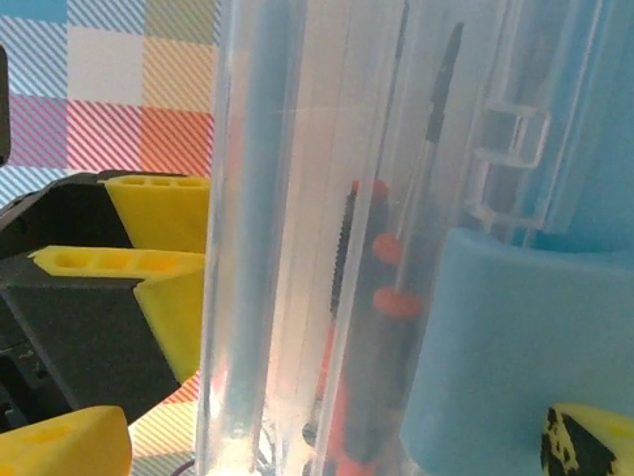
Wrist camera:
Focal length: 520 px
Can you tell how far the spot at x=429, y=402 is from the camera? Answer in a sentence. The spot at x=429, y=402 has a depth from the camera of 3.7 inches.
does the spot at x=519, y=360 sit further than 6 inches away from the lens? nope
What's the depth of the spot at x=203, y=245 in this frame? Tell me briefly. The depth of the spot at x=203, y=245 is 9.2 inches.
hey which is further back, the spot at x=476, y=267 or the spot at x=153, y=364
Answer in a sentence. In terms of distance to the camera, between the spot at x=476, y=267 and the spot at x=153, y=364 the larger belongs to the spot at x=153, y=364.
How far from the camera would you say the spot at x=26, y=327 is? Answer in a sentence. The distance from the camera to the spot at x=26, y=327 is 5.5 inches.
